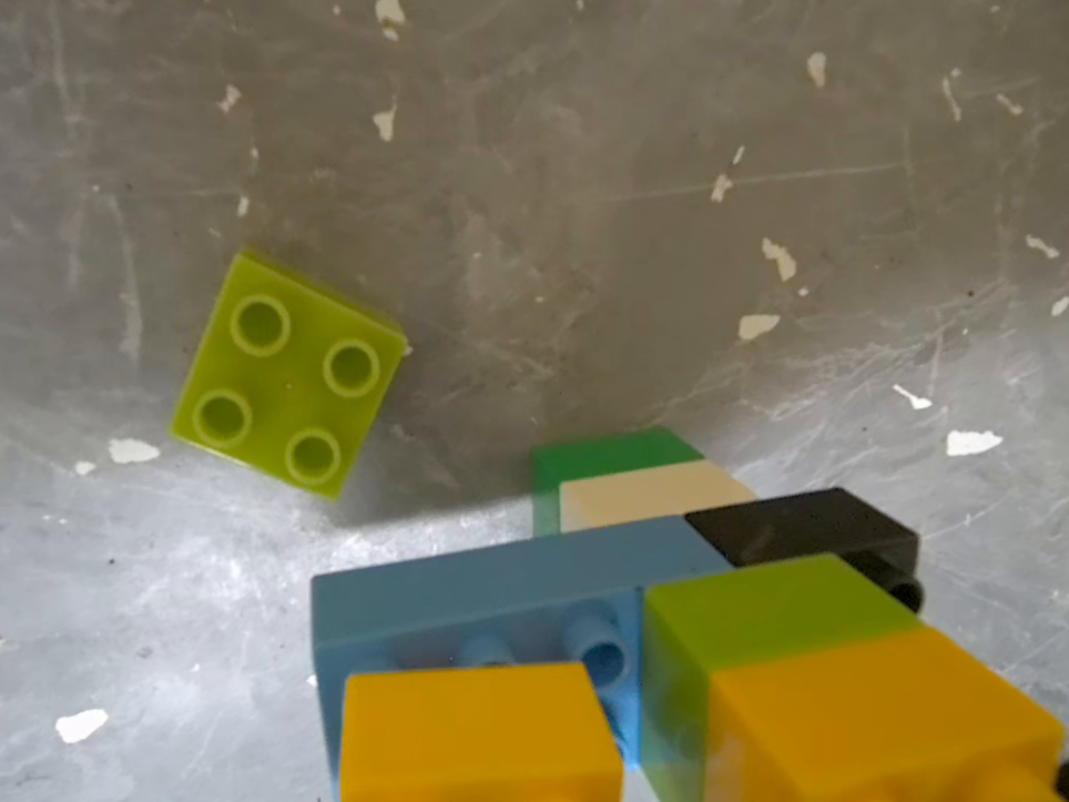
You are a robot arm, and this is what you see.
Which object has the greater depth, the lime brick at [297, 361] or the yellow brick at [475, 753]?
The lime brick sits farther back.
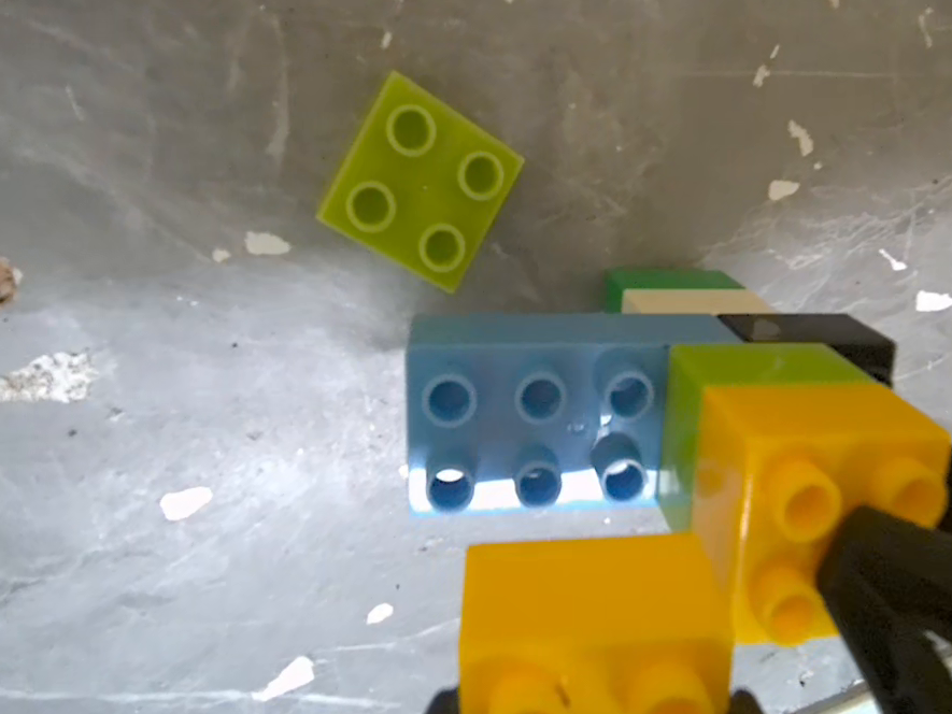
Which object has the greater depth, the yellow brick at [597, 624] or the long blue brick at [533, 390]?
The long blue brick sits farther back.
